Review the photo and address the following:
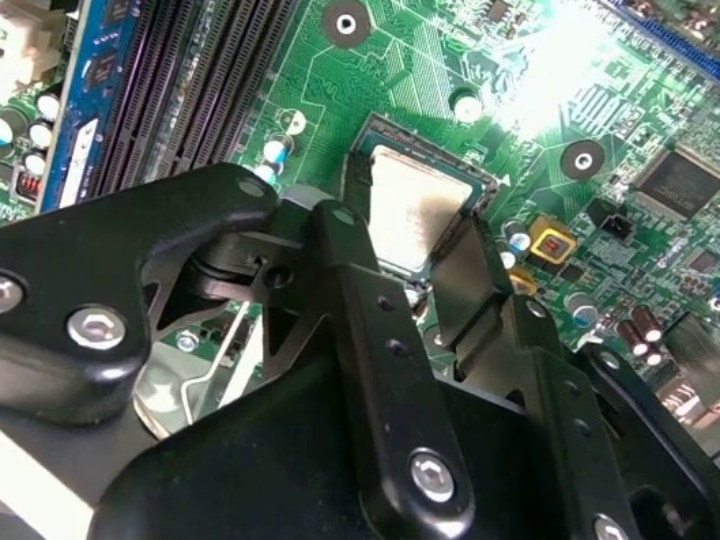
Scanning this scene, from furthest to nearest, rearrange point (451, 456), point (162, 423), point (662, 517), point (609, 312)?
point (162, 423)
point (609, 312)
point (662, 517)
point (451, 456)

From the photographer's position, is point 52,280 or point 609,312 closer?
point 52,280

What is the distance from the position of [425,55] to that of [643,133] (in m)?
0.065

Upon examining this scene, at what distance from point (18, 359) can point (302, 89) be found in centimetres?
10.3

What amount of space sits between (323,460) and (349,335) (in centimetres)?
2.1

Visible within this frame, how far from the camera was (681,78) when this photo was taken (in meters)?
0.136

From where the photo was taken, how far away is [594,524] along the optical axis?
0.230ft

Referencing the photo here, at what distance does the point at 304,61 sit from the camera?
0.454 feet

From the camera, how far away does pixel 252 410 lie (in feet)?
0.228

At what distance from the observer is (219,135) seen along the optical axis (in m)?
0.147

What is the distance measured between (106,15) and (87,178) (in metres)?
0.051

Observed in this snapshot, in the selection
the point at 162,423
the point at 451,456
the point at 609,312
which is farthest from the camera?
the point at 162,423

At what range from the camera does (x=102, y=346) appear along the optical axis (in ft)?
0.215

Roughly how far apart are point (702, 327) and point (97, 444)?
0.178 metres

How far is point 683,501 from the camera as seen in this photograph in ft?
0.304

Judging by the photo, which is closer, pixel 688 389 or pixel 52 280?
pixel 52 280

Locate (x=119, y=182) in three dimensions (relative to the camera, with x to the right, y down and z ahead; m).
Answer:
(-0.068, -0.025, 0.153)

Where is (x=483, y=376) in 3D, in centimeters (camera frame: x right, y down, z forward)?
(2.7, 2.3, 11.6)

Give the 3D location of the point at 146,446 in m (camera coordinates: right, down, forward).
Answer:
(-0.026, 0.022, 0.067)

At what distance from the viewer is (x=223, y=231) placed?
101 mm

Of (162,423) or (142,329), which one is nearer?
(142,329)

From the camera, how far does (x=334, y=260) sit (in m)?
0.098

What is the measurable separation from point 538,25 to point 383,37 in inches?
1.53
